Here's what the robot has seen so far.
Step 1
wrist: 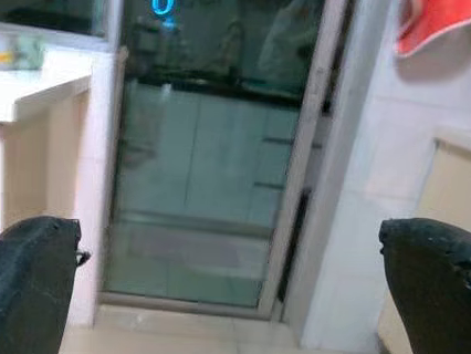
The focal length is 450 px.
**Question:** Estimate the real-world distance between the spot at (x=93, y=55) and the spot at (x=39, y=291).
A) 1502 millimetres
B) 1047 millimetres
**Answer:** B

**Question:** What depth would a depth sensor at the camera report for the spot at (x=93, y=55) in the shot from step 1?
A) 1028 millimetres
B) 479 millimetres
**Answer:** A

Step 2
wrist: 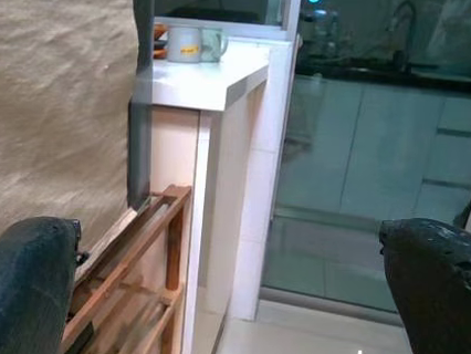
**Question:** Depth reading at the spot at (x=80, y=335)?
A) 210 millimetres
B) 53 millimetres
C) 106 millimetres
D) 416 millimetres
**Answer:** D

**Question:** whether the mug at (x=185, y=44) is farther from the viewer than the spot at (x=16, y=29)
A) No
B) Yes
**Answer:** B

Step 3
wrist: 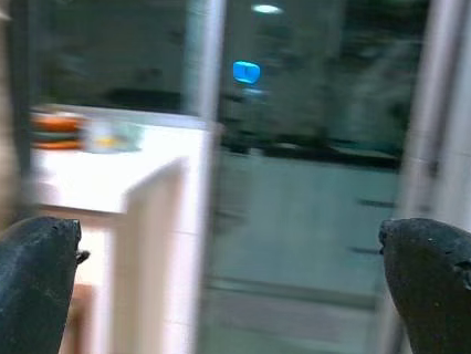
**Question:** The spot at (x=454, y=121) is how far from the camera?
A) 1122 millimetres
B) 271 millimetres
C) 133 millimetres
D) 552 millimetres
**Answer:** A

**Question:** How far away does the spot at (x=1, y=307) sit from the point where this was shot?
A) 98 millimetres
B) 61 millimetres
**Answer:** B

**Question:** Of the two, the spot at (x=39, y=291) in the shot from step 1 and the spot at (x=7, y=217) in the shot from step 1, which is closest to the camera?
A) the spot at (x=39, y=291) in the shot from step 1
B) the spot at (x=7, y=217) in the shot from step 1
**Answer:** A

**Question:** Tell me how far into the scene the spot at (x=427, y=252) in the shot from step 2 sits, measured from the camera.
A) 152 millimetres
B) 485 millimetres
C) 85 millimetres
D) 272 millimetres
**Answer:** C

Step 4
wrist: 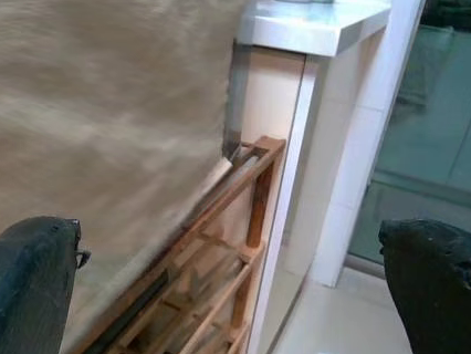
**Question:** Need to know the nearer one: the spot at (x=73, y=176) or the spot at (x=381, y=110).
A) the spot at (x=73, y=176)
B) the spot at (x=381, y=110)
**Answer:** A

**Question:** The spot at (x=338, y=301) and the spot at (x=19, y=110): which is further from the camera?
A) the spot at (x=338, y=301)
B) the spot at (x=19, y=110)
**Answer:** A

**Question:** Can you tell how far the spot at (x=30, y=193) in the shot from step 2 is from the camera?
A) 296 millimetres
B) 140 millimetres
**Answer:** A

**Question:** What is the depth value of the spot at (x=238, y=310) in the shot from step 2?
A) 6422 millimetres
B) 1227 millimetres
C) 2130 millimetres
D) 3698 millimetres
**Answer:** B

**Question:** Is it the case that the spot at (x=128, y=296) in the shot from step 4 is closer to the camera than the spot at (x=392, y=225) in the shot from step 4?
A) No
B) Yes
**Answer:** A

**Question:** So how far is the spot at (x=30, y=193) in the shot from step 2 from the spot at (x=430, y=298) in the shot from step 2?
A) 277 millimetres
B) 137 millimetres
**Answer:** A

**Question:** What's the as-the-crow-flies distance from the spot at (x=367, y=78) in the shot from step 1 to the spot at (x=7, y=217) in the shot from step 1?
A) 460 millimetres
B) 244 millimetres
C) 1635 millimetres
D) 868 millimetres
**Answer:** D

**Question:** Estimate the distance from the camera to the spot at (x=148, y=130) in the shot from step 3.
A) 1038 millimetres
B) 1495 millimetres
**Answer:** A

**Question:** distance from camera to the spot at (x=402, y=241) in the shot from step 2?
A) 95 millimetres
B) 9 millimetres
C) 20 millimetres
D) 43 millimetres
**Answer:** A

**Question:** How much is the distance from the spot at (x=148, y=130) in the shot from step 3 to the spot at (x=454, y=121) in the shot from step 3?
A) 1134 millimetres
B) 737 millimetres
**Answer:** B

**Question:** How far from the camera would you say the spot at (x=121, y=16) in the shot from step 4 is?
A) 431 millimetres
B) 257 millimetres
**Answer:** B

